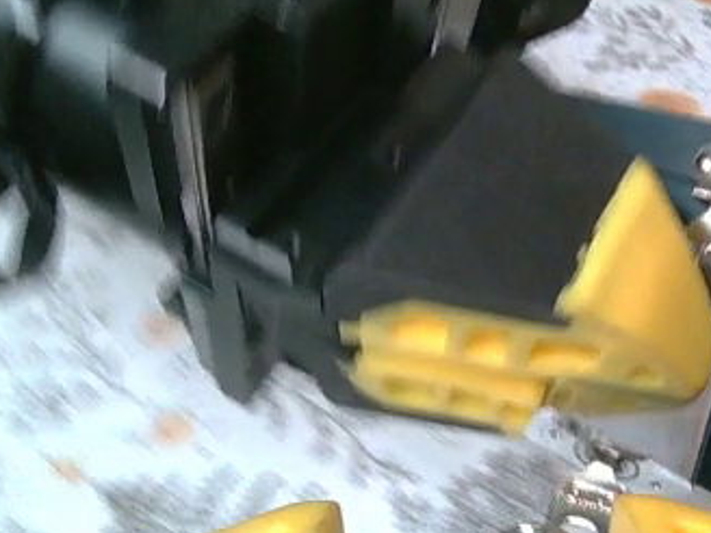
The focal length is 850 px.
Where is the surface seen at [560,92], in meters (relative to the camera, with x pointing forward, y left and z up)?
(0.151, -0.038, 0.032)

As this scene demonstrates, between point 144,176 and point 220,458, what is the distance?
0.839 feet

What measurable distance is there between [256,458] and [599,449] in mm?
243

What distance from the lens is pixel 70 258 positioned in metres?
0.461

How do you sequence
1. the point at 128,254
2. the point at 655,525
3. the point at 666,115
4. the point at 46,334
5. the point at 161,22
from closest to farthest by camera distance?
the point at 655,525, the point at 161,22, the point at 666,115, the point at 46,334, the point at 128,254

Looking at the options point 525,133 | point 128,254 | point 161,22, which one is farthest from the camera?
point 128,254

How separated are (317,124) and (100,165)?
41mm

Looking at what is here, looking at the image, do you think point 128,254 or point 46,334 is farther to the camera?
point 128,254

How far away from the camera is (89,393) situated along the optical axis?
1.317 feet

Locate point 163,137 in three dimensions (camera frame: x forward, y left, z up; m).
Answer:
(0.128, 0.028, 0.019)

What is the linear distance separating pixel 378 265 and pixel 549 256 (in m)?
0.028

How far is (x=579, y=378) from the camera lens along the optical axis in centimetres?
14.4

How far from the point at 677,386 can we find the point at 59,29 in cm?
12.4

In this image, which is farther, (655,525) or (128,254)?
(128,254)

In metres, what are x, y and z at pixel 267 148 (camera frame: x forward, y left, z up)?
(0.147, 0.015, 0.020)

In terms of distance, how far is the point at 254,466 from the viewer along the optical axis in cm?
36.9

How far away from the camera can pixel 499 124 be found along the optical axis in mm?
147

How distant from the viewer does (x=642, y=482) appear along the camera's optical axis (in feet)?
0.476

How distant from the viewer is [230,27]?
124 millimetres

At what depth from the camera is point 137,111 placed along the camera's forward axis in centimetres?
12.3

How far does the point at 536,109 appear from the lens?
5.86 inches

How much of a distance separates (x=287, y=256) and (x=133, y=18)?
52 millimetres

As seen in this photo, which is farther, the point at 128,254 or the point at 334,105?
the point at 128,254
